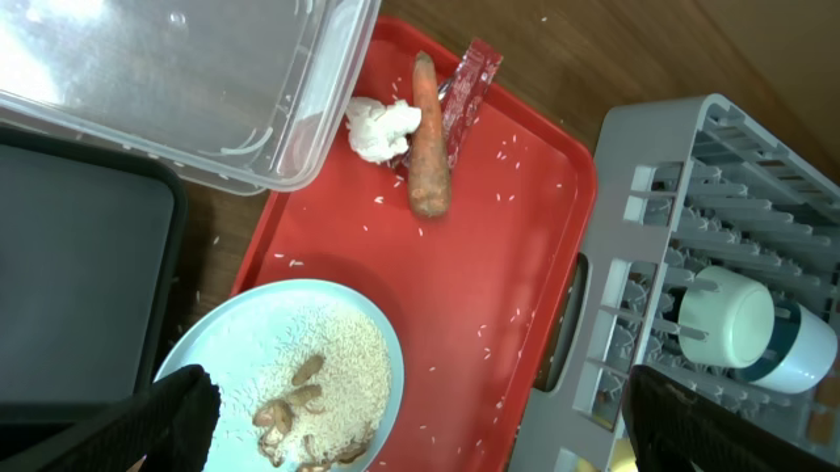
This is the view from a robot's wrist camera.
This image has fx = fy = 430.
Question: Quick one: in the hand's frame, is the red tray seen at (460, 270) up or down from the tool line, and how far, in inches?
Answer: down: 5.0 inches

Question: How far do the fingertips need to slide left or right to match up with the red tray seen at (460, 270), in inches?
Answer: right: 1.4 inches

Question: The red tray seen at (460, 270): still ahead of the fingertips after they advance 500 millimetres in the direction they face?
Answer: no

